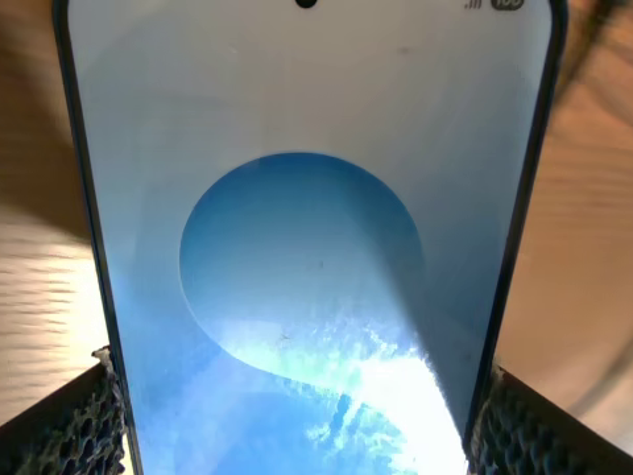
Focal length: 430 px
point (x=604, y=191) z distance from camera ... 0.198 metres
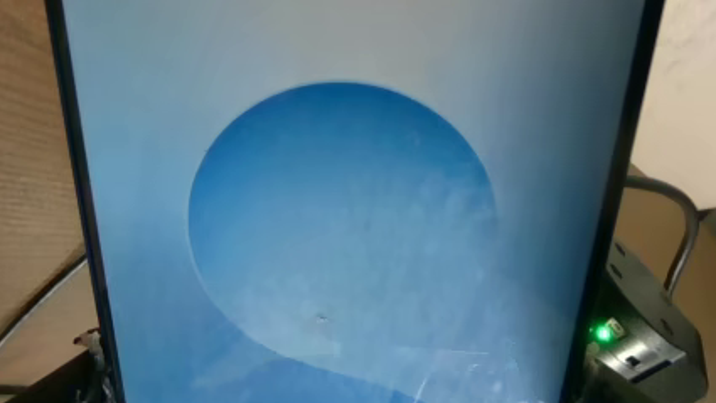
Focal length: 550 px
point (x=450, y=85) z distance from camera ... 0.071 metres
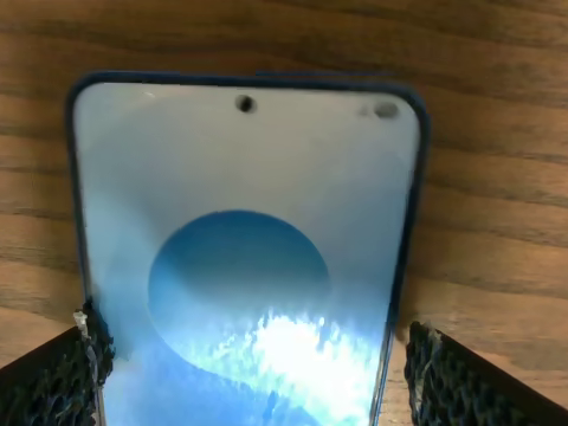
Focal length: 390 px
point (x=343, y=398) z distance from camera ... 0.105 metres
